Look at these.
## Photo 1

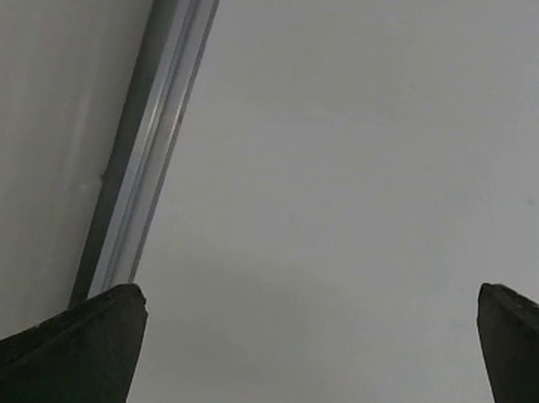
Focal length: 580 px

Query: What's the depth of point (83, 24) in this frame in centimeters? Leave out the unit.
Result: 44.2
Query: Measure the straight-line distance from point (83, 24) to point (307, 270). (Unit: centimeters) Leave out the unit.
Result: 24.2
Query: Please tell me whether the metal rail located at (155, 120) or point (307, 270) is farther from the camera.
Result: metal rail located at (155, 120)
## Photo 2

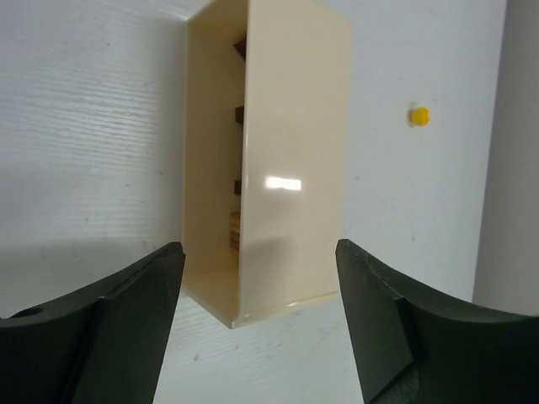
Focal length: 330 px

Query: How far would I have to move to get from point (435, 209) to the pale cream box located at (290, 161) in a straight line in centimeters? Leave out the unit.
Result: 31.0
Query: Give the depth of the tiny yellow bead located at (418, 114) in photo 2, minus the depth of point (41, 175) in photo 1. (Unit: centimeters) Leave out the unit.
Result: -9.5
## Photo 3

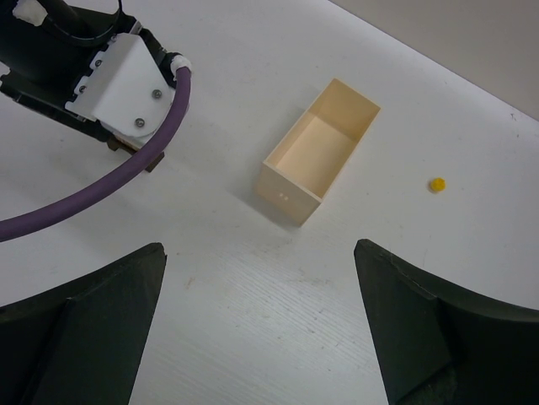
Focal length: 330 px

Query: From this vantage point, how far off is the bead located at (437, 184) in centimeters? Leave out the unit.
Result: 45.9
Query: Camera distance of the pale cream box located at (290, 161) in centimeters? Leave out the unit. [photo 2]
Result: 16.8
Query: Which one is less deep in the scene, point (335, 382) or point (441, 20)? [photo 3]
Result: point (335, 382)
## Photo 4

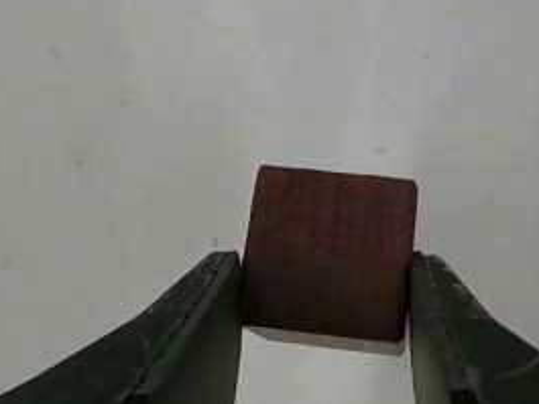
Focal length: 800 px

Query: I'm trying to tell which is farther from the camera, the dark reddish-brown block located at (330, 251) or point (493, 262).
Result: point (493, 262)
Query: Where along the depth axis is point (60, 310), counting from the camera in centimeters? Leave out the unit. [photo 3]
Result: 7.7
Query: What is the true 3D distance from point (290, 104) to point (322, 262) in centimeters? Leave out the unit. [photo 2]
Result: 8.9
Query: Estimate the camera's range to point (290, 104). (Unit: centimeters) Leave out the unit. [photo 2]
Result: 16.4
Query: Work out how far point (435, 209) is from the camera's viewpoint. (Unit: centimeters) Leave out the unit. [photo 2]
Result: 40.9
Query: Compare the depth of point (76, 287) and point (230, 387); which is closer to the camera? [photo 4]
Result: point (230, 387)
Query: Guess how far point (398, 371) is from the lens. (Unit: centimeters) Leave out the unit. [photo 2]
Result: 7.8
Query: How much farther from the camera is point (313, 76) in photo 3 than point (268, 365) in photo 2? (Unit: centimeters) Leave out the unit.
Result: 23.2
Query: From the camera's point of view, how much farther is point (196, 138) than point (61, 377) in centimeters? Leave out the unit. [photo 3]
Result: 34.6
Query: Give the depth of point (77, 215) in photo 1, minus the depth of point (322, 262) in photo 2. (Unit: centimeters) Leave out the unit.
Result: 30.2
